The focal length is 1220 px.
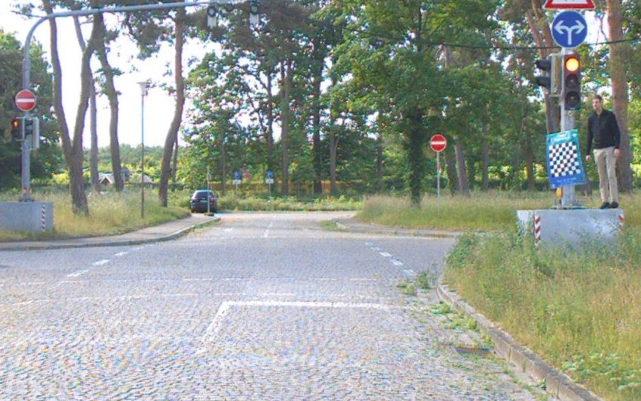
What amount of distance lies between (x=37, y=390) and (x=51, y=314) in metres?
6.36

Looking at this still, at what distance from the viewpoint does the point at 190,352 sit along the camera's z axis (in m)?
11.4

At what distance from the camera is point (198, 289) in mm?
18693

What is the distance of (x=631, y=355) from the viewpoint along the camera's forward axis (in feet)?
30.9

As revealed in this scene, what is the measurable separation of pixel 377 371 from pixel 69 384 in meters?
2.60

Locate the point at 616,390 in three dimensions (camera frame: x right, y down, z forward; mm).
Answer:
(2207, 1350, 9164)

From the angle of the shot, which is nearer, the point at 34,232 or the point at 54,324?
the point at 54,324

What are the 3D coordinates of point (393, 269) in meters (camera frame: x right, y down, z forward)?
(1.38, 1.25, 23.25)

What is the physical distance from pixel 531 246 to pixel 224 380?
9.27m

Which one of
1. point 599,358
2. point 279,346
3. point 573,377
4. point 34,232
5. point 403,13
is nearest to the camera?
point 599,358

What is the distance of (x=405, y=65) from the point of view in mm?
47457

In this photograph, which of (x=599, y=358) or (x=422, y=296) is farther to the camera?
(x=422, y=296)

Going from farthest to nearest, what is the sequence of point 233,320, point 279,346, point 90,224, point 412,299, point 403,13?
point 403,13 > point 90,224 > point 412,299 > point 233,320 > point 279,346

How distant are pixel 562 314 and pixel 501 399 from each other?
2.12 meters

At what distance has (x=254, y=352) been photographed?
11.5 meters

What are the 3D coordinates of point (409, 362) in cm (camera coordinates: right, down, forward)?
(80, 140, 1111)

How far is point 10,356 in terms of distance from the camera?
11633mm

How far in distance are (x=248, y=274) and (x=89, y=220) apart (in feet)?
71.3

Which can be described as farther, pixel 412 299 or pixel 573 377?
pixel 412 299

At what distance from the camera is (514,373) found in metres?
11.2

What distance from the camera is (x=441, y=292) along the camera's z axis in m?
18.5

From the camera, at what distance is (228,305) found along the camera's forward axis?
53.1 feet

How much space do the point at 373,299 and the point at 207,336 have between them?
191 inches
